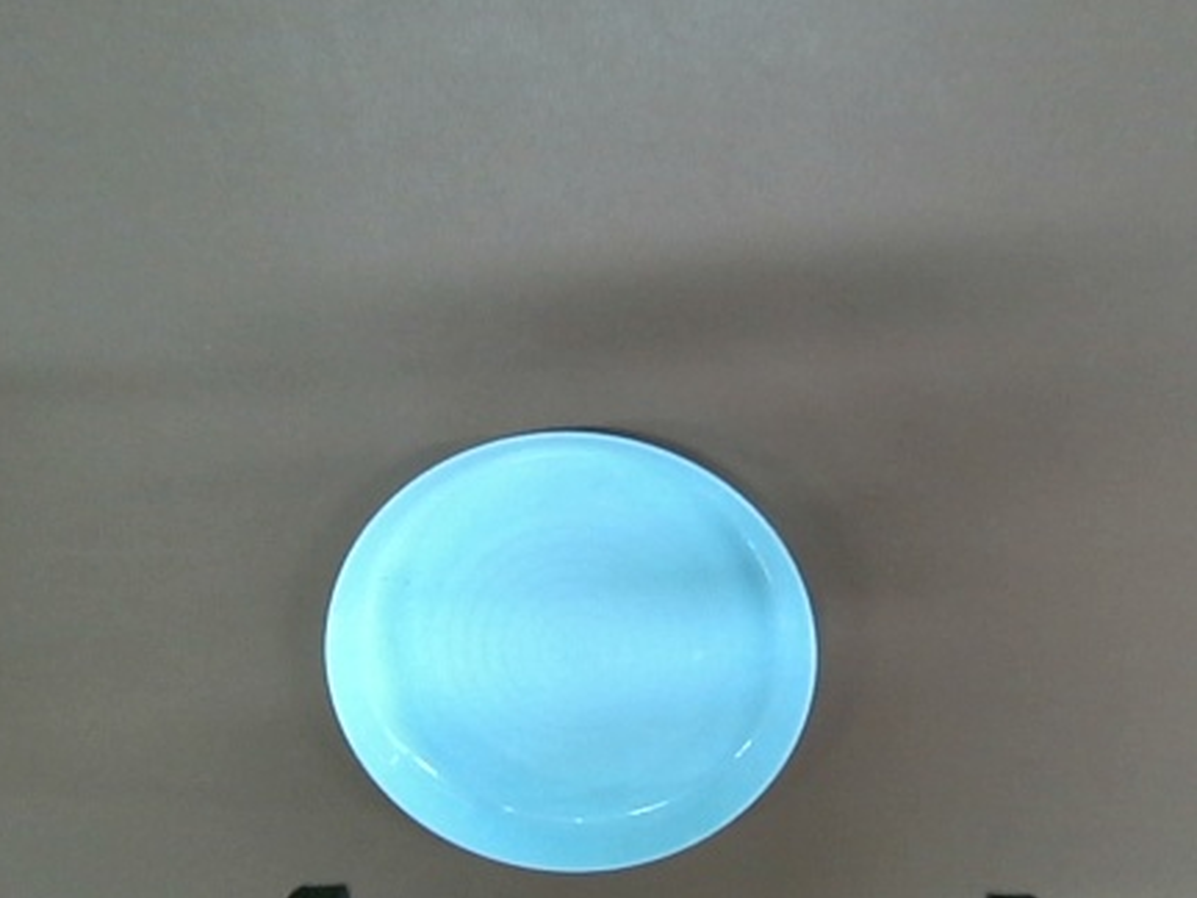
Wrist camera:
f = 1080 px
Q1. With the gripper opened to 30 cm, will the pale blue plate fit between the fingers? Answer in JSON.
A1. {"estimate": true}

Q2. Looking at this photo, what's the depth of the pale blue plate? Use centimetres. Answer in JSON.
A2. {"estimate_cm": 42.0}

